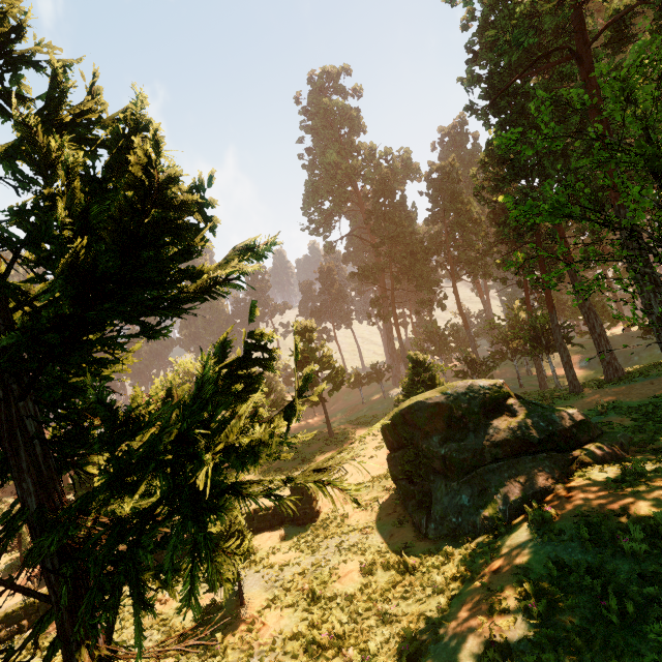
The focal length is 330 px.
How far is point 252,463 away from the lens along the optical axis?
2707mm

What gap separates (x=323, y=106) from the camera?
4928 cm

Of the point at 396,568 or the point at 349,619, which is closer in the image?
the point at 349,619

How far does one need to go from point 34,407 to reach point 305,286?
7646 cm

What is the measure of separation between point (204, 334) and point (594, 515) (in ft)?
262

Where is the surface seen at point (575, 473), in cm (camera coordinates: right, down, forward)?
(782, 455, 1058)

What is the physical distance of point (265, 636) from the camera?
9.68 m

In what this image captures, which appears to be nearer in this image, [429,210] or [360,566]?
[360,566]

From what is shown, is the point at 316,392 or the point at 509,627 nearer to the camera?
the point at 316,392

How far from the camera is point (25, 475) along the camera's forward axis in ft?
12.5

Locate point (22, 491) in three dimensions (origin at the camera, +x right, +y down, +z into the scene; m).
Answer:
(-3.55, 1.85, 3.81)

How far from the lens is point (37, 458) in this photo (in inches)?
154

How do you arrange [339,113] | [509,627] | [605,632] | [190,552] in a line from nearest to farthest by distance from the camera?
1. [190,552]
2. [605,632]
3. [509,627]
4. [339,113]

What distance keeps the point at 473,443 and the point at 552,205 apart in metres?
8.07

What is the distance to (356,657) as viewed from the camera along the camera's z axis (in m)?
8.19

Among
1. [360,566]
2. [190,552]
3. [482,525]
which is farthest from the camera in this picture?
[360,566]

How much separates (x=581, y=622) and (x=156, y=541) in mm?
8052

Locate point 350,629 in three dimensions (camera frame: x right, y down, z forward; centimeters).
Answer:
(53, 821, 911)

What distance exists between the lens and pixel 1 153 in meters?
4.17

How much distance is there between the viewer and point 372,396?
50219mm

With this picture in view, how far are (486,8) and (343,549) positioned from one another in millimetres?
40624

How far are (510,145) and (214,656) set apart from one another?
15395 millimetres

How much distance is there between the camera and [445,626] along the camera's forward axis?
7875 mm
